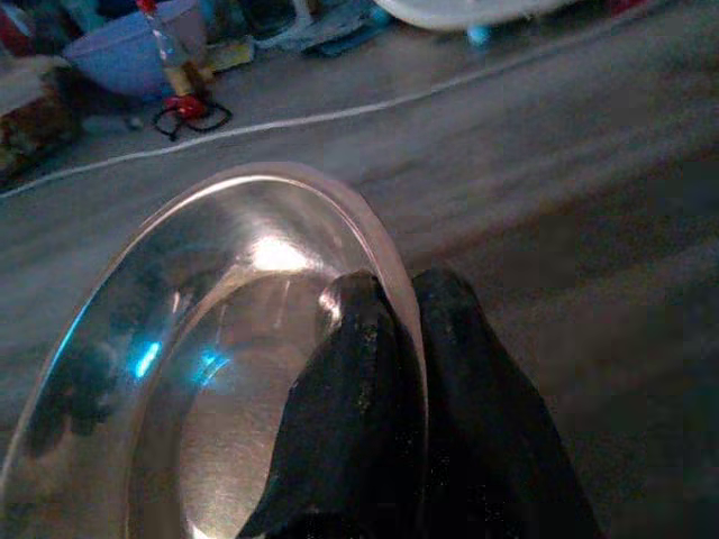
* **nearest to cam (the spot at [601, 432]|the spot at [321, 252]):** the spot at [601, 432]
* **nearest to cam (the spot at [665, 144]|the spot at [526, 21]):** the spot at [665, 144]
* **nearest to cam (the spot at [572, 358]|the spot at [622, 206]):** the spot at [572, 358]
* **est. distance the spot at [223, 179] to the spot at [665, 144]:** 16.7 cm
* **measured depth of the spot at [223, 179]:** 14.2 cm
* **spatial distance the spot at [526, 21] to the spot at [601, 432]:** 29.0 cm
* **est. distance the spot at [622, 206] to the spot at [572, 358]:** 6.7 cm
